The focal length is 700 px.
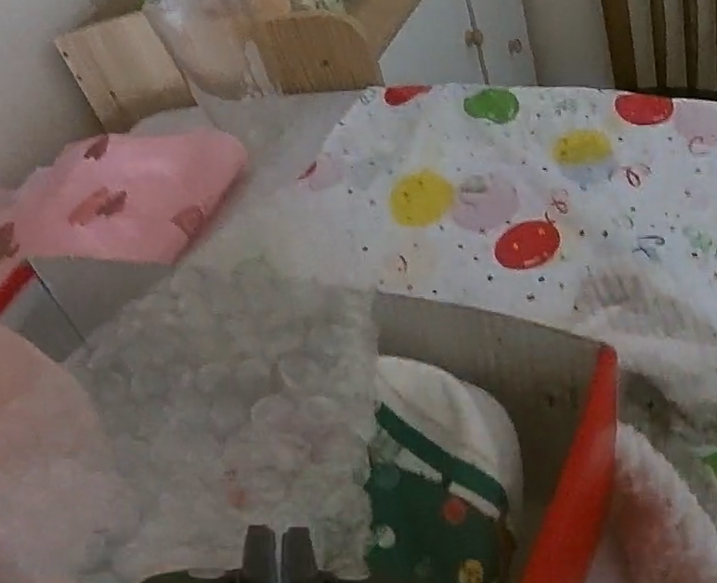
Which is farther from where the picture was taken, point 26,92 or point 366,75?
point 26,92

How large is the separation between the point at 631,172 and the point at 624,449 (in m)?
0.228

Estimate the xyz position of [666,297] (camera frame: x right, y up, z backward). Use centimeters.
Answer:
(14.2, 0.1, -29.8)

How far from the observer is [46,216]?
527mm

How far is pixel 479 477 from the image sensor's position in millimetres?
181

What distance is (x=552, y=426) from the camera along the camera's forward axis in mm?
218

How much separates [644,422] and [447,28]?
1.808 ft

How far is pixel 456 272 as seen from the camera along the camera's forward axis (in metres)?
0.374

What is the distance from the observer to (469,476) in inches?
7.15

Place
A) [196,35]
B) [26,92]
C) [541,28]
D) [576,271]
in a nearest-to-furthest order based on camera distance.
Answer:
1. [576,271]
2. [196,35]
3. [26,92]
4. [541,28]

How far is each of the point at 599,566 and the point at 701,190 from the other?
0.237 m

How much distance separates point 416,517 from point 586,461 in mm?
48

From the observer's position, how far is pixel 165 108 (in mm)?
654

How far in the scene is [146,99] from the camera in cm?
65.3

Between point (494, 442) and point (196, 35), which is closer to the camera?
point (494, 442)

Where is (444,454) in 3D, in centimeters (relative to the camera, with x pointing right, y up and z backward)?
(2.4, -4.4, -18.7)

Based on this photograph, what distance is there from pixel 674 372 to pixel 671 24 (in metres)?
0.901

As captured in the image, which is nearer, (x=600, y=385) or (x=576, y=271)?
(x=600, y=385)

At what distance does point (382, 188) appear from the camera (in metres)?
0.441

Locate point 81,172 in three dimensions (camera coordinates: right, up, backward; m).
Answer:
(-0.227, 0.104, -0.539)

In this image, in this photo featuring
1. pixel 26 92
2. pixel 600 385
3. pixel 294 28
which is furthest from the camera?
pixel 26 92

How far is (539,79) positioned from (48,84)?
31.32 inches

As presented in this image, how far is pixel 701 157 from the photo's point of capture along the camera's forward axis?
0.390 meters
